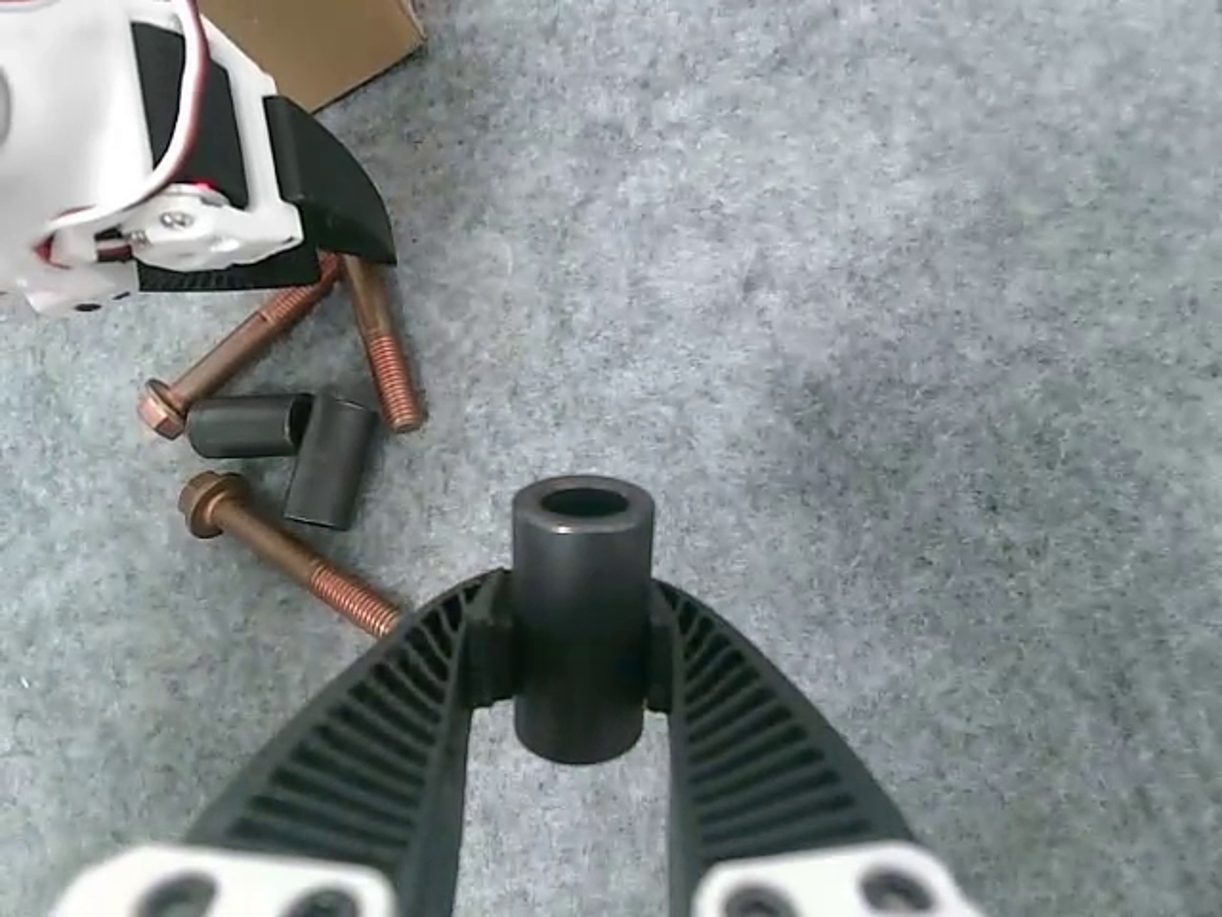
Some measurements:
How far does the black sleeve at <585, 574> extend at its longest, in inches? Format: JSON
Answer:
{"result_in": 1.6}
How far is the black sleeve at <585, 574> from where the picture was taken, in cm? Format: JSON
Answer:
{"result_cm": 11.0}
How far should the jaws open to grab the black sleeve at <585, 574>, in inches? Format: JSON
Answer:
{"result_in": 0.7}
